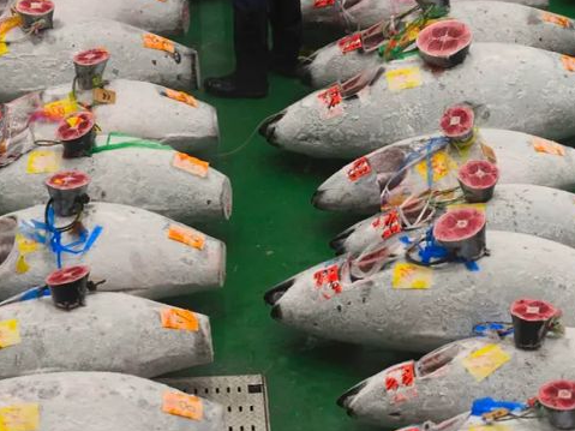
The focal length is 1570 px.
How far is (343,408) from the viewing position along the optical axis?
583cm

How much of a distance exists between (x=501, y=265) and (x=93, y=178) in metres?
1.73

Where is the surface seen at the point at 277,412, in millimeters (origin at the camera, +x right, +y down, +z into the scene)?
(-36, 735, 5876)

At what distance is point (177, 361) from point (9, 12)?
2.50 metres

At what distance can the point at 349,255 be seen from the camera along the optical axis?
19.8 ft

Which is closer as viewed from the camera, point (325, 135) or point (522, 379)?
point (522, 379)

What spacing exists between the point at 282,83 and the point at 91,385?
2788 mm

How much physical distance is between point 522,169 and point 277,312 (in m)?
1.22

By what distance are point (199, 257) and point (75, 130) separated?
767mm

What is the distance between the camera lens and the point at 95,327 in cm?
565

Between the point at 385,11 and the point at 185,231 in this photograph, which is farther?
the point at 385,11

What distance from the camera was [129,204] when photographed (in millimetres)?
6399

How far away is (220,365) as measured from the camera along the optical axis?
20.0 ft

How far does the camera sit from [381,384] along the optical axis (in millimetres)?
5574

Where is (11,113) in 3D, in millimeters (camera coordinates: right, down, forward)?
(-1209, -447, 6866)

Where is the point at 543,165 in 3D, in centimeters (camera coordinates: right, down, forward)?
(105, -21, 652)

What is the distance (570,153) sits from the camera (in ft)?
21.8

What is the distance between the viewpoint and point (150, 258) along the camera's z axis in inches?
238

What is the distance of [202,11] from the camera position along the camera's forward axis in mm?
8388

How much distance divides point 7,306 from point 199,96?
7.26 ft

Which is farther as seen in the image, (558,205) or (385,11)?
(385,11)
